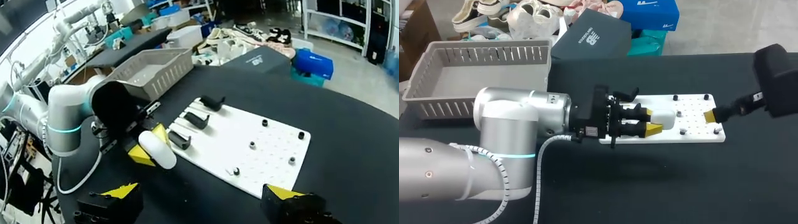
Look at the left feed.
**From end to end, how long is the case @ (157, 149)? (Unit: mm) Digits only.**
58

**Would you say the board @ (261, 157) or the case @ (157, 149) is farther from the camera?**
board

